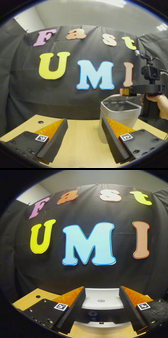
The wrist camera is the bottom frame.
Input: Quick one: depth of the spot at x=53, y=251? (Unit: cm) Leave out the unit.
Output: 51.8
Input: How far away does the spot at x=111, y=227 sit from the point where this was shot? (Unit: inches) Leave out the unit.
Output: 16.1
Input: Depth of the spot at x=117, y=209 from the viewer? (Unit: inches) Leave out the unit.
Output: 15.8
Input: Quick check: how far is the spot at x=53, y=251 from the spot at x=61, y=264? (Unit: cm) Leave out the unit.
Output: 12.0
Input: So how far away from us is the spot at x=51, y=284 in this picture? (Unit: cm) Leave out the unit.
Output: 56.9
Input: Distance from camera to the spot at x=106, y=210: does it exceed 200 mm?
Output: Yes
